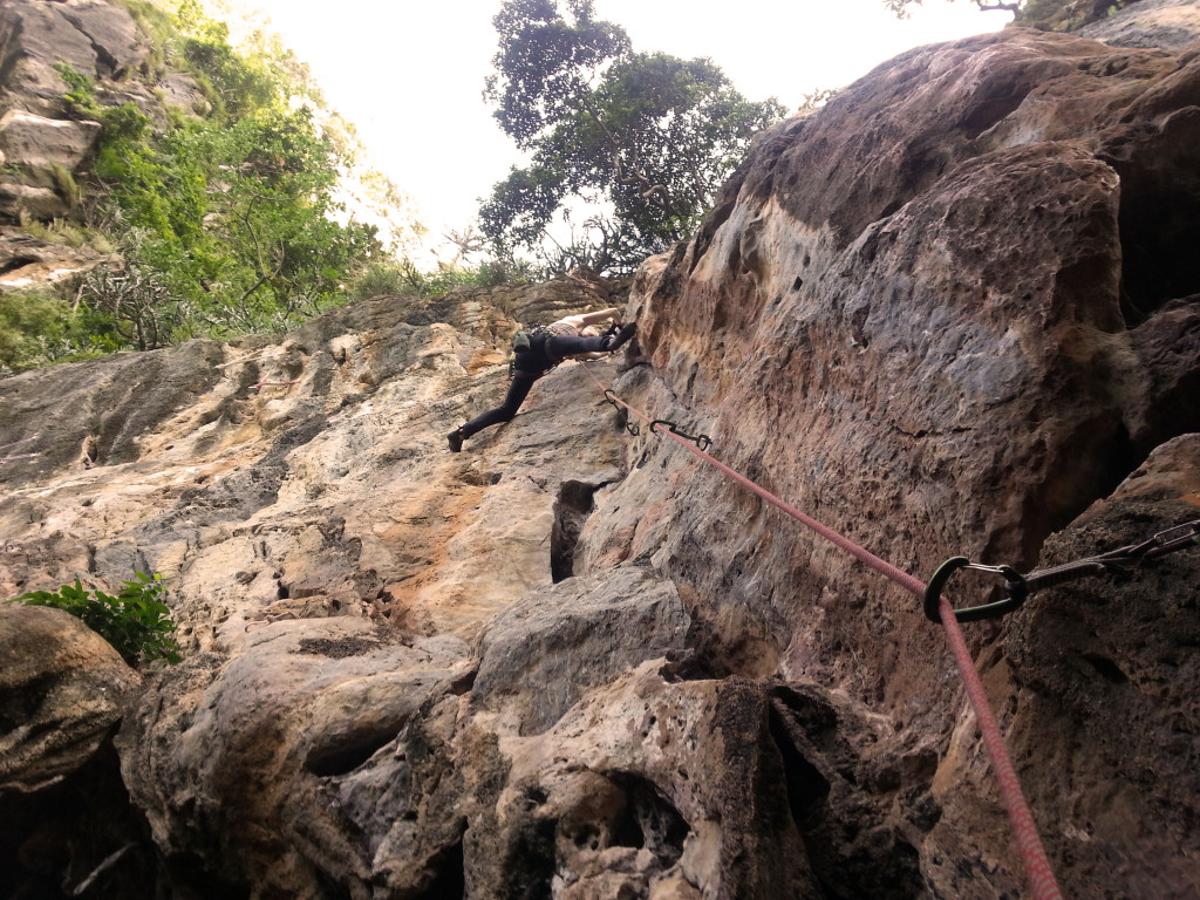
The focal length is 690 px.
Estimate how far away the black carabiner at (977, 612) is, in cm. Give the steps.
Edge pixels: (923, 596), (1029, 590)
Physical size ~ 25.1 cm
Apparent size = sqrt((1029 - 923)**2 + (596 - 590)**2) = 106 px
Distance = focal length * physical size / apparent size = 690 * 25.1 / 106 = 163.4 cm
